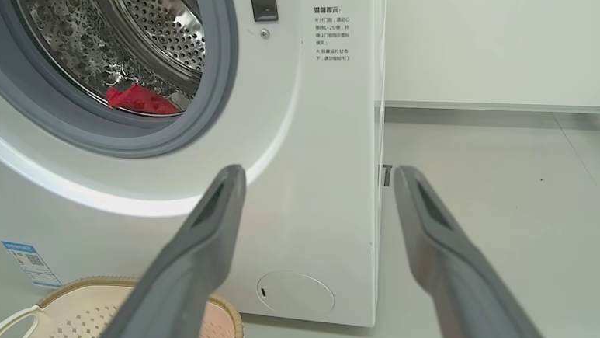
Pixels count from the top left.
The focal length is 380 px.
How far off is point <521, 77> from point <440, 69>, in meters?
Roughly 0.187 meters in a straight line.
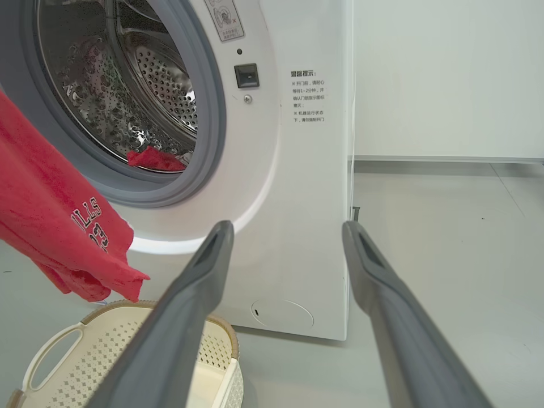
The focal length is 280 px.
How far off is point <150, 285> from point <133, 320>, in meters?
Roughly 0.065 meters in a straight line.
